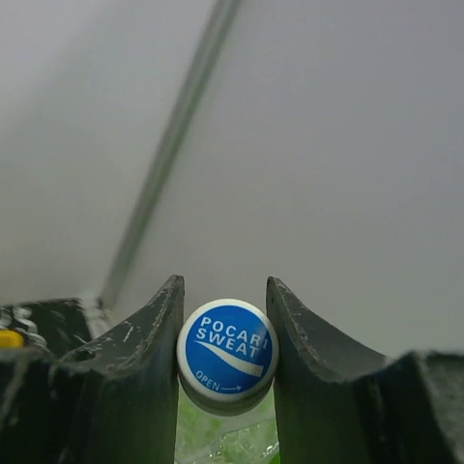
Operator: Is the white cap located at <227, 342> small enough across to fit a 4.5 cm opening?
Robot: yes
